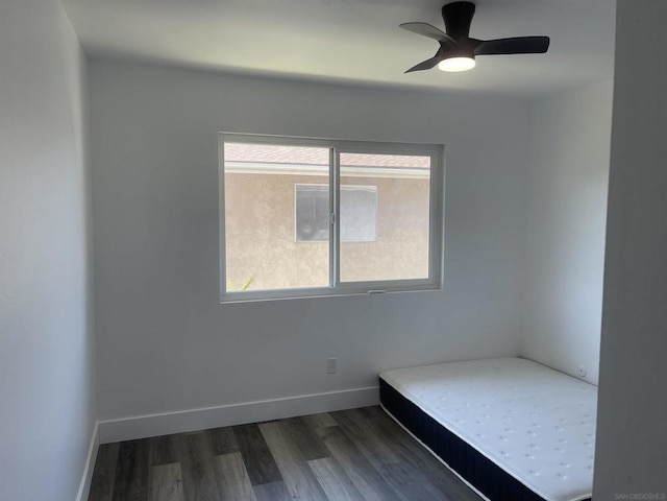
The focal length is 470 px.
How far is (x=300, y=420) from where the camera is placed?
11.2 ft

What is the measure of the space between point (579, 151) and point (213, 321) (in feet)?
9.84

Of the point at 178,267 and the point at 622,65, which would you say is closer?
the point at 622,65

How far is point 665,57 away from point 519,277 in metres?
3.60

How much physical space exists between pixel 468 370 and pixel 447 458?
1.02m

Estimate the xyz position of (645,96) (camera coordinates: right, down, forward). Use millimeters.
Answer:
(483, -238, 721)

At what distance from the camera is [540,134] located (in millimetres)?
3895

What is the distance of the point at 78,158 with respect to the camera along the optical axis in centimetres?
246

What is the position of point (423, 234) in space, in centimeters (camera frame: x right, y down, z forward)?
(75, -13, 387)

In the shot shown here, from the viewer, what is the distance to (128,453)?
2920mm

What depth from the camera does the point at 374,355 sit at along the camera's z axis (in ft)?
12.0

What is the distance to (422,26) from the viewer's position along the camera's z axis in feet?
6.39

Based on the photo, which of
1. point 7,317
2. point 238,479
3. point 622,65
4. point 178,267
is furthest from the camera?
point 178,267

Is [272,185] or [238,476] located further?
[272,185]

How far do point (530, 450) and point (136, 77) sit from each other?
3.20 meters

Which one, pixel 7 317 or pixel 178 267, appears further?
pixel 178 267

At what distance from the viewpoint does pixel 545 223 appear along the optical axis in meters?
3.88

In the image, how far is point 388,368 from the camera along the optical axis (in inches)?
146

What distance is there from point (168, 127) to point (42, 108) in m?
1.44

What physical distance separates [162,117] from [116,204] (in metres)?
0.63

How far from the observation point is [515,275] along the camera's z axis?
160 inches

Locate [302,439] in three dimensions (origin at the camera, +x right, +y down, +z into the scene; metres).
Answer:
(-0.21, 1.27, 3.13)

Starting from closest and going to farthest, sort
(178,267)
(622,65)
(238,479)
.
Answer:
(622,65) < (238,479) < (178,267)
